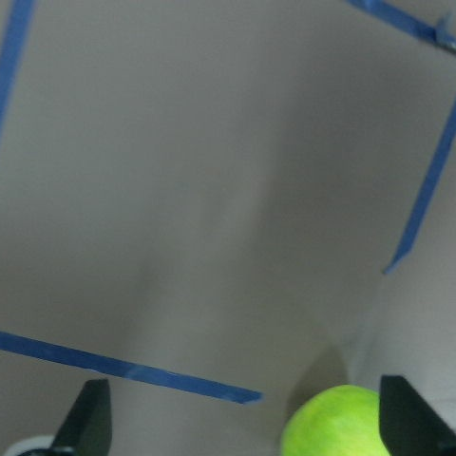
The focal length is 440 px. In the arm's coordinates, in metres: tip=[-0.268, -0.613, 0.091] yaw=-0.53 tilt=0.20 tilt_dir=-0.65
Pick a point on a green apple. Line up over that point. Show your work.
Green apple: at (338, 426)
Where the gripper would land: (196, 306)
Error right in the image ≈ 0.079 m
Error up in the image ≈ -0.072 m
Image right, in the arm's axes = (cos(yaw), sin(yaw)) = (cos(-0.53), sin(-0.53)) = (0.863, -0.506)
Image up, in the arm's axes = (-sin(yaw), cos(yaw)) = (0.506, 0.863)
Move = error right × image right + error up × image up = 0.079 × (0.863, -0.506) + (-0.072) × (0.506, 0.863) = (0.032, -0.102) m
Target = tip + move = (-0.268, -0.613) + (0.032, -0.102) = (-0.236, -0.715) m
Distance to move = √(0.032² + (-0.102)²) = 0.107 m
Lined up to begin with (within 0.02 m)? 0.107 ≥ 0.02, so no
